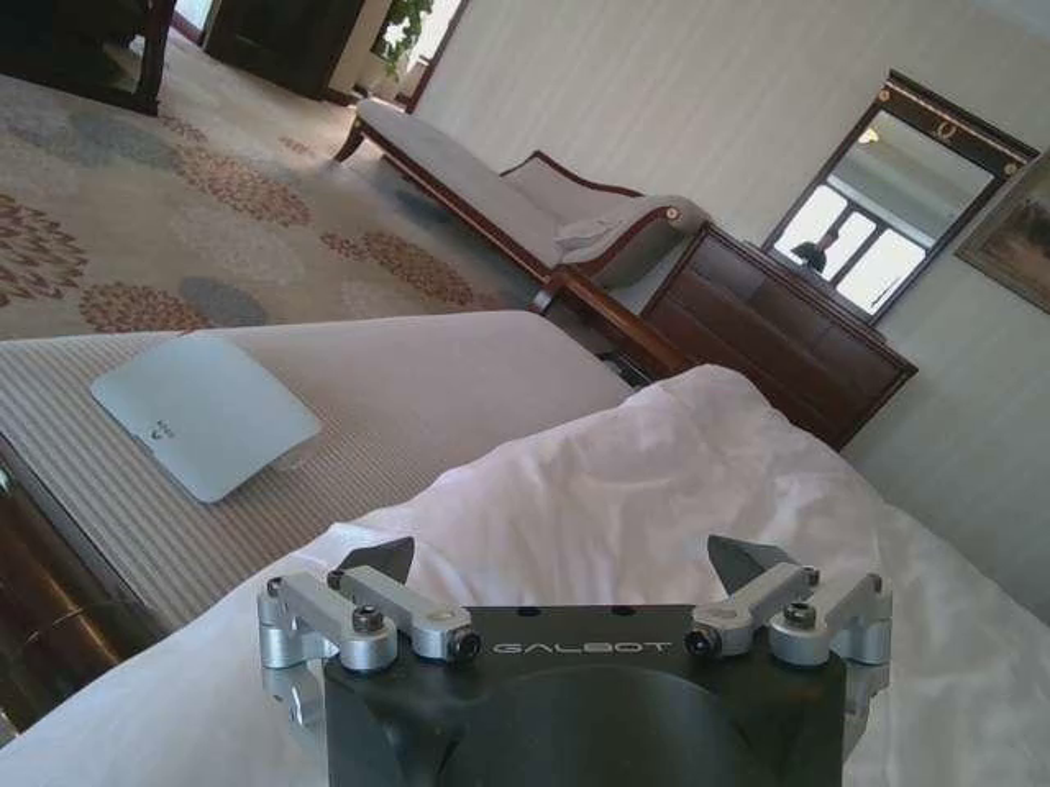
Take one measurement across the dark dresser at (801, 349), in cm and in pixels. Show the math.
Real size ≈ 113.1 cm
Opposite edges: (673, 272), (885, 400)
Apparent size = √((885 - 673)² + (400 - 272)²) = 248 px
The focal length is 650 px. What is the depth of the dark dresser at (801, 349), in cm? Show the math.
Depth = focal length × real size / apparent size = 650 × 113.1 / 248 = 296.4 cm
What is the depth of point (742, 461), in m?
1.17
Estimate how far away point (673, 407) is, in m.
1.08
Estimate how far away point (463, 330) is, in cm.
139.6
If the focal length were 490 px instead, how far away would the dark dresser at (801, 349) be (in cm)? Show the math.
Depth = focal length × real size / apparent size = 490 × 113.1 / 248 = 223.5 cm
